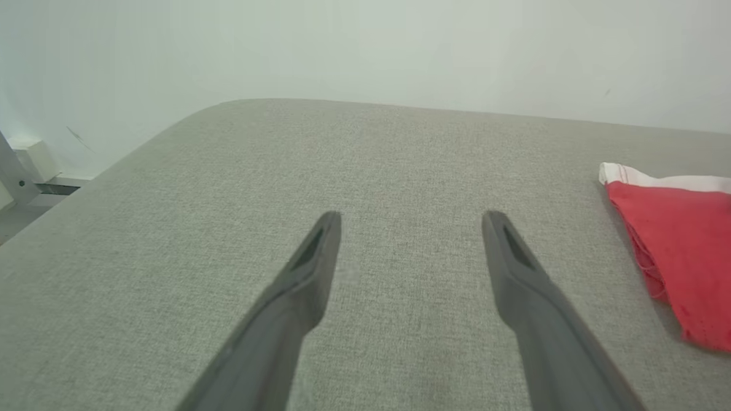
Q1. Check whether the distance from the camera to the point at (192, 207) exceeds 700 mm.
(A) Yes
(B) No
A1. B

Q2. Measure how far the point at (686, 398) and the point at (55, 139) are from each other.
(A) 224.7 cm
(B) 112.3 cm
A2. B

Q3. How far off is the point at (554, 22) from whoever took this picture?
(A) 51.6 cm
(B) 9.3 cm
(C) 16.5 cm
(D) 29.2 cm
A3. A

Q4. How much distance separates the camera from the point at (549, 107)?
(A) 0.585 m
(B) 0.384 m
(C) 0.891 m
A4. A

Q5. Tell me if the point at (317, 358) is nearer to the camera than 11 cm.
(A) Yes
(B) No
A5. B

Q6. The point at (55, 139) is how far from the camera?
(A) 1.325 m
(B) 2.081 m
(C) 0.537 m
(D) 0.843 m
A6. D

